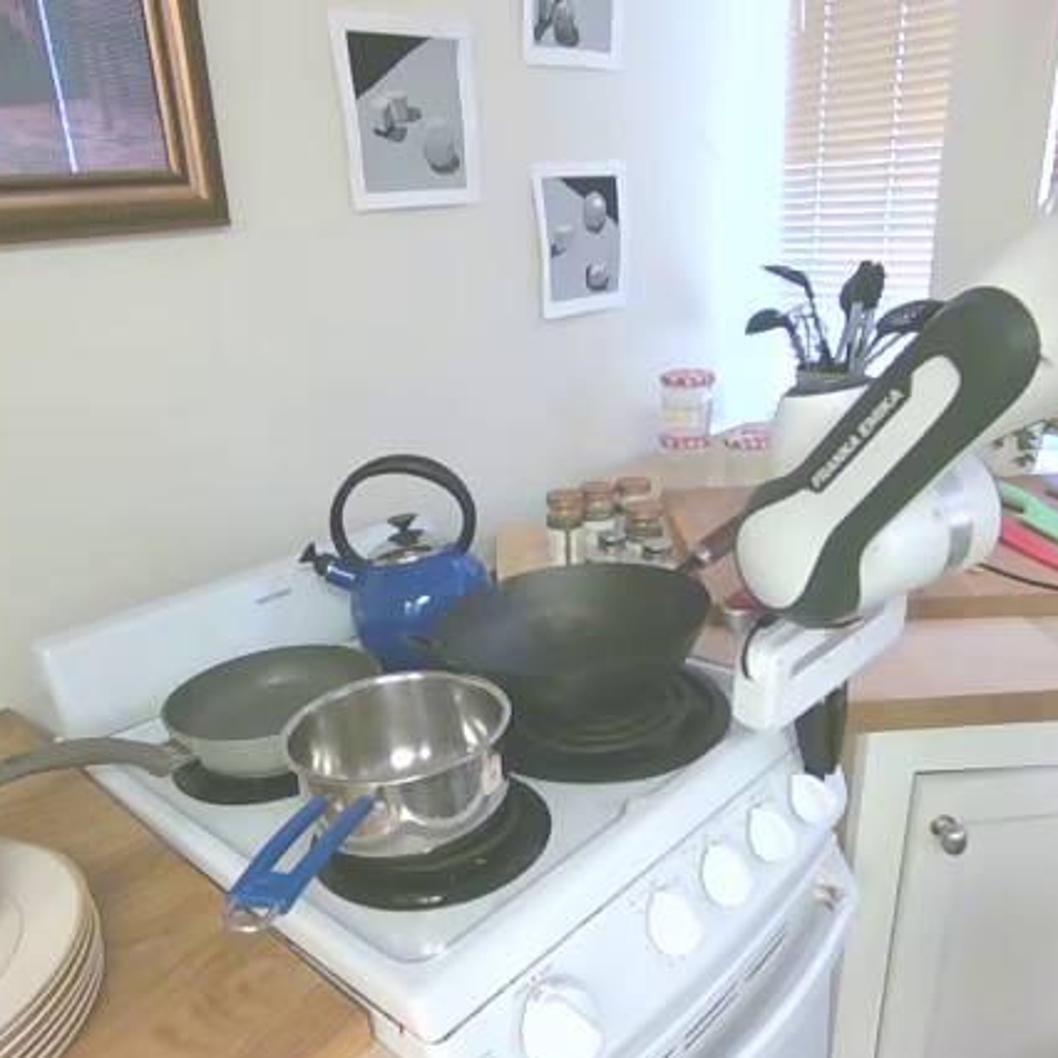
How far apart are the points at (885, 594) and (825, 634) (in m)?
0.148
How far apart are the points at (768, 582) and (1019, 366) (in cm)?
20.0
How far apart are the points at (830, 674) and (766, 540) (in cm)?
22.0
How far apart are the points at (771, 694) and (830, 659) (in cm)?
7.8
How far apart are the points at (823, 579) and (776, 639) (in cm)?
15.0
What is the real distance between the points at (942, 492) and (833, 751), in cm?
29.5
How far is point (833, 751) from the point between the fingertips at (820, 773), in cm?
3.0
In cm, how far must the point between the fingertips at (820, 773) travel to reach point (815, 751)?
3.6
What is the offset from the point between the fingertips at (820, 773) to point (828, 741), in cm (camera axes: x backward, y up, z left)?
2.9, 3.3, 0.4
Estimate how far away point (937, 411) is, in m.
0.499
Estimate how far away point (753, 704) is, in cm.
74.4
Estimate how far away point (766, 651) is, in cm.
73.0
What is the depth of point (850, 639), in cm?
79.1
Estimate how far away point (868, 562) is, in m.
0.589
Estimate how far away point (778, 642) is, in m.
0.731
